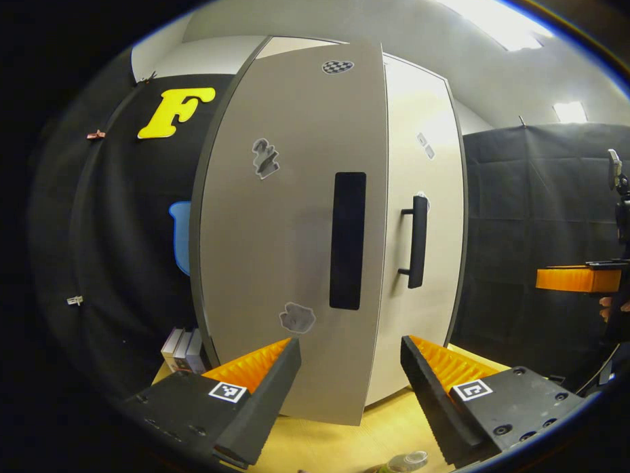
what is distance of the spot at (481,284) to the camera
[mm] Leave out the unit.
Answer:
835
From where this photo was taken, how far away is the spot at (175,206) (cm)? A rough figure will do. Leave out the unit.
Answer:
66
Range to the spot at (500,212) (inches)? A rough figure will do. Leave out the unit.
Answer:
31
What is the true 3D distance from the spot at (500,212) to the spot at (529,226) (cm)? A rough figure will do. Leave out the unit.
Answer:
19
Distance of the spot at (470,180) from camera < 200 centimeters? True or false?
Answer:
true
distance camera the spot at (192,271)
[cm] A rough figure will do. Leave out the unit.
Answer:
29
